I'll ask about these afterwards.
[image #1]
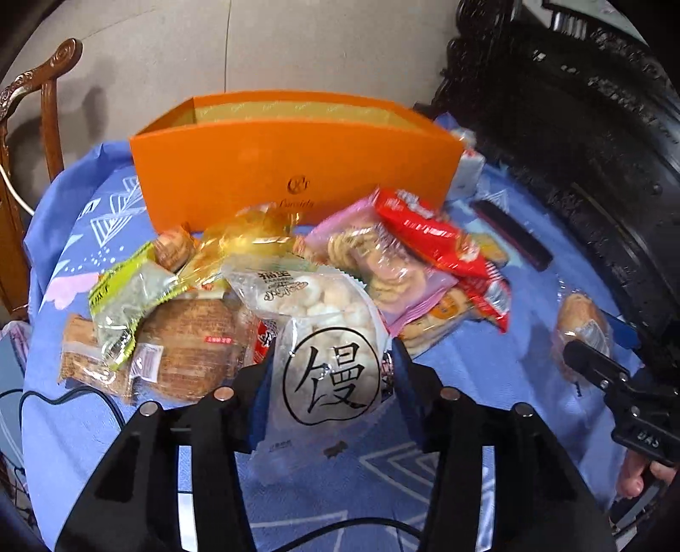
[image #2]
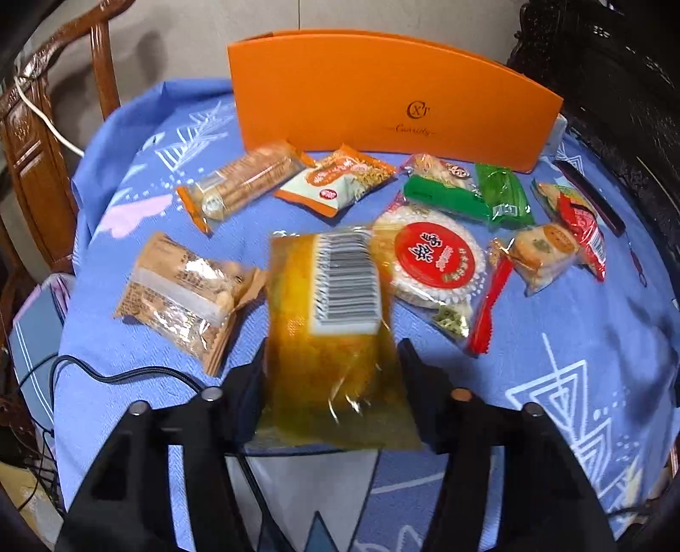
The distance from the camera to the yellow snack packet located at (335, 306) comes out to 9.6 cm.
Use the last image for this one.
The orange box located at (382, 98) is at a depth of 18.1 cm.
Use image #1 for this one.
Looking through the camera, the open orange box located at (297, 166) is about 21.8 cm away.
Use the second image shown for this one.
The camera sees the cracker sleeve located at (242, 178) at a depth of 17.3 cm.
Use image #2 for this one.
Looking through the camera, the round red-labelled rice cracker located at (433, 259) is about 13.8 cm away.
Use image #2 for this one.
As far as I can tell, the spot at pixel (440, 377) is 8.5 cm from the camera.
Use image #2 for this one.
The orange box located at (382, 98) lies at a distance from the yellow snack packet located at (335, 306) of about 18.9 cm.
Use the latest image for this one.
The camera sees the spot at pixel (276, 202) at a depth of 18.7 cm.
